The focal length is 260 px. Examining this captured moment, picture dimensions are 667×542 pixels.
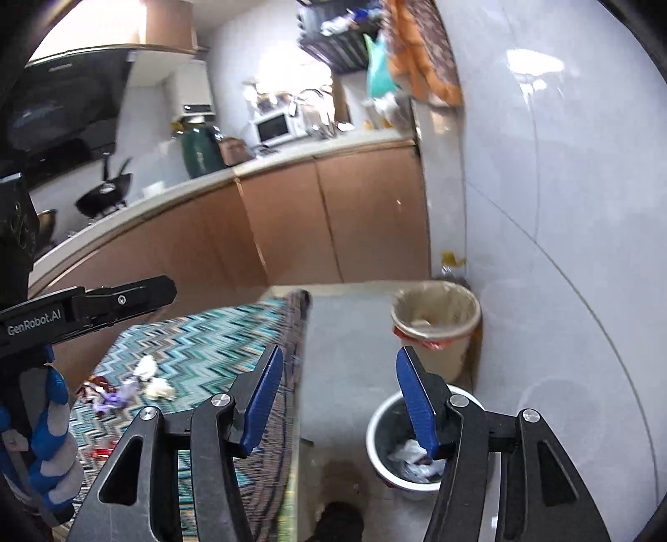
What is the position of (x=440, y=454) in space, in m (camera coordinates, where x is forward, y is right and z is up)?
(0.060, 0.030, -0.051)

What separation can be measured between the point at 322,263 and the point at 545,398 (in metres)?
1.184

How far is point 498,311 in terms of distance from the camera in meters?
0.493

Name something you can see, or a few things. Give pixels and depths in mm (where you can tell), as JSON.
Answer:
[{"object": "purple scrap", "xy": [119, 394]}, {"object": "white-rimmed bin", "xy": [411, 448], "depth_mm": 514}, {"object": "beige bin", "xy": [436, 323]}]

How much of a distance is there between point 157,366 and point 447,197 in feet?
3.255

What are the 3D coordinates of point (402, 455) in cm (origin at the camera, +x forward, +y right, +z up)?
(51.2, 15.3, -41.9)

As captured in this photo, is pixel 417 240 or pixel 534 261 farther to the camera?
pixel 417 240

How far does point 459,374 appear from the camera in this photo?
30.33 inches

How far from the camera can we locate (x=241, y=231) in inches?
49.43

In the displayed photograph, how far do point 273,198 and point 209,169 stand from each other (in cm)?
46.0

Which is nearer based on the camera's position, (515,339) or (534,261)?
(534,261)

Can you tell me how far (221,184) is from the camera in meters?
1.094

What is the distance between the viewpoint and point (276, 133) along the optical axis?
1.502 meters

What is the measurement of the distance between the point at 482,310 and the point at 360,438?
1.728ft

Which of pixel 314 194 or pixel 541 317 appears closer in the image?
pixel 541 317

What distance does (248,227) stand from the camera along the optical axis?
1307mm

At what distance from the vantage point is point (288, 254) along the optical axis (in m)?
1.356

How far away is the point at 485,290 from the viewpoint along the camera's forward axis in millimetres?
631
